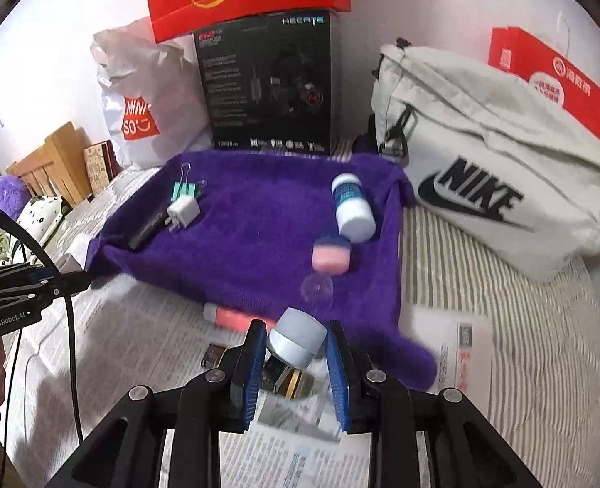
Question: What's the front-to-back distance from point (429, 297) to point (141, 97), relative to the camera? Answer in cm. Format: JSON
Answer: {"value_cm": 8.4}

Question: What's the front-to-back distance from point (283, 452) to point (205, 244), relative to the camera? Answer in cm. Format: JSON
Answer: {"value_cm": 13.4}

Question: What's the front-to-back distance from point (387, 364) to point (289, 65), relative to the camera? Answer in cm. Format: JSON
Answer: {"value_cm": 13.9}

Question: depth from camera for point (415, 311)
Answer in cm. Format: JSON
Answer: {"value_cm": 19.7}

